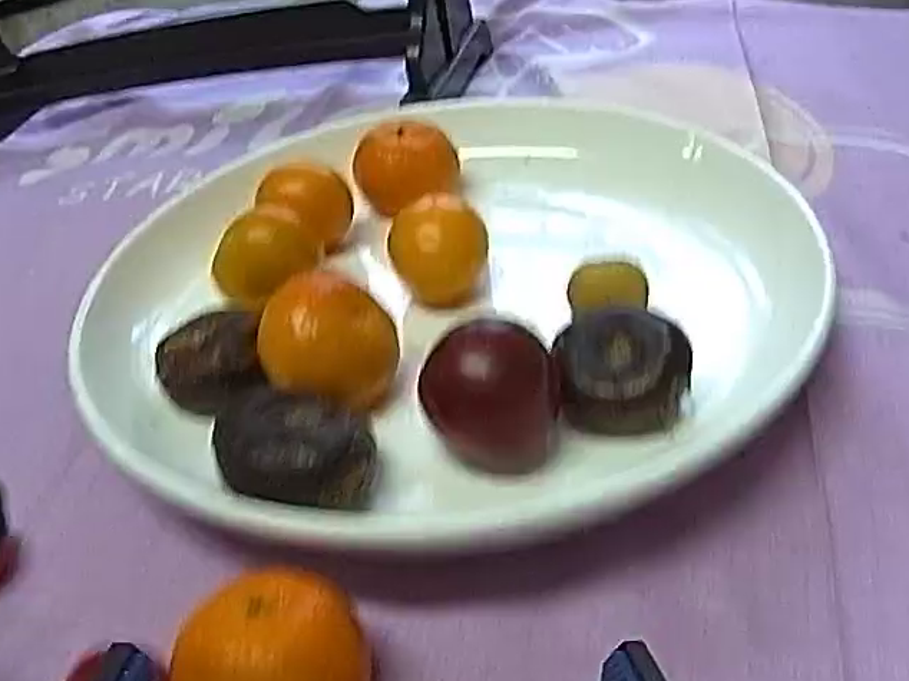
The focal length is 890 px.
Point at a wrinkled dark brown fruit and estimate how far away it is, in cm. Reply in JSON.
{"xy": [301, 450], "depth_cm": 22.4}
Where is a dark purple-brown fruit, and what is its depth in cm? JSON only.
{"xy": [485, 386], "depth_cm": 22.6}
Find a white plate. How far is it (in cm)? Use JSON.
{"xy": [572, 185], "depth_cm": 35.0}
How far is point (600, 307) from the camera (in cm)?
25.7
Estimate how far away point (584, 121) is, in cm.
35.8
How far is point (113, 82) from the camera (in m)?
0.528
